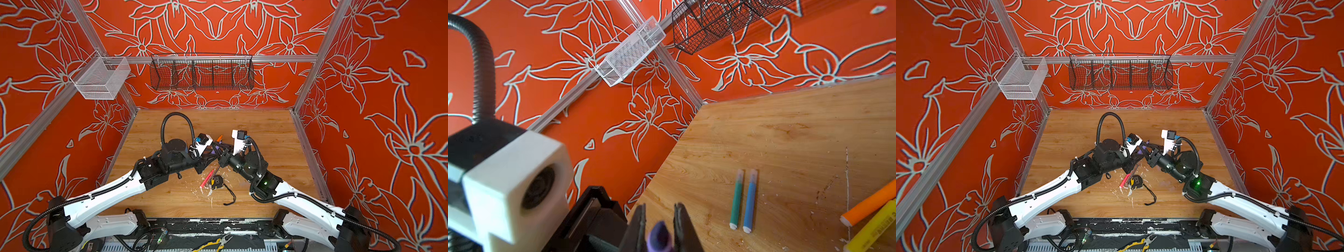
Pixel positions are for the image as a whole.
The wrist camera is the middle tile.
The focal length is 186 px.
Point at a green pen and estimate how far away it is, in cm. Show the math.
Pixel: (735, 199)
Opposite edges: (733, 229), (741, 169)
Size in pixels = √((741 - 733)² + (229 - 169)²) = 61 px
Actual size ≈ 13.4 cm
Distance from the camera = focal length · actual size / size in pixels = 186 · 13.4 / 61 = 40.9 cm
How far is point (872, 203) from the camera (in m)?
0.272
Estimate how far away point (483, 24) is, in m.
0.552
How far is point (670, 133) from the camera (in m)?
0.859
